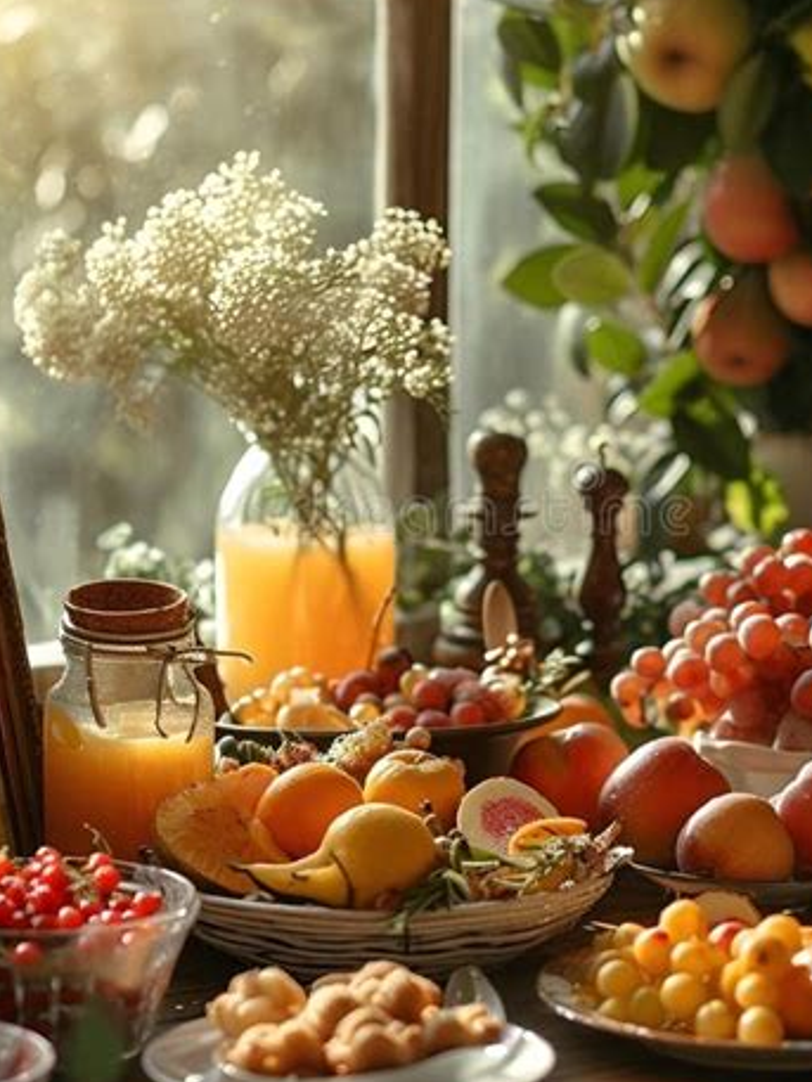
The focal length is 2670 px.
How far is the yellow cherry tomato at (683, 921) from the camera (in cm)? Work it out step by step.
Opposite edges: (657, 923), (709, 923)
Real size: about 3.1 cm
Size in pixels = 709 - 657 = 52 px
Depth = focal length * real size / size in pixels = 2670 * 3.1 / 52 = 159.2 cm
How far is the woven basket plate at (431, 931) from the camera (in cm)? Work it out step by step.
Opposite edges: (198, 937), (589, 916)
Real size: about 24.5 cm
Size in pixels = sqrt((589 - 198)^2 + (937 - 916)^2) = 392 px
Depth = focal length * real size / size in pixels = 2670 * 24.5 / 392 = 166.9 cm
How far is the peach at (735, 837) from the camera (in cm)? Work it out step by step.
Opposite edges: (675, 846), (793, 846)
Real size: about 8.0 cm
Size in pixels = 793 - 675 = 118 px
Depth = focal length * real size / size in pixels = 2670 * 8.0 / 118 = 181.0 cm
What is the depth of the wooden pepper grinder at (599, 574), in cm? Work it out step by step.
Opposite edges: (602, 461), (602, 688)
Real size: about 19.9 cm
Size in pixels = 688 - 461 = 227 px
Depth = focal length * real size / size in pixels = 2670 * 19.9 / 227 = 234.1 cm
